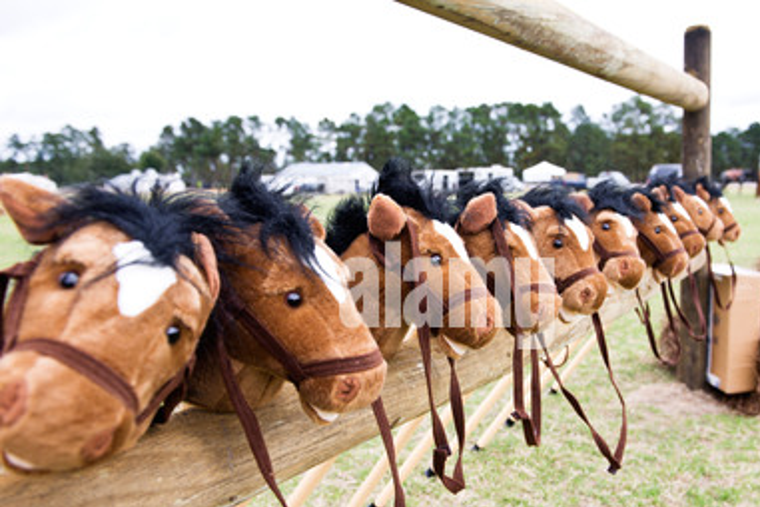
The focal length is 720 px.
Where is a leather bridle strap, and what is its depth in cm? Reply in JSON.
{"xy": [453, 390], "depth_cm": 92.7}
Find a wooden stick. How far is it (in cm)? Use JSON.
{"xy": [429, 440], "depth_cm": 159.8}
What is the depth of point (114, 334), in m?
0.570
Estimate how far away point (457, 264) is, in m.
0.839
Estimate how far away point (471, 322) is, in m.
0.824
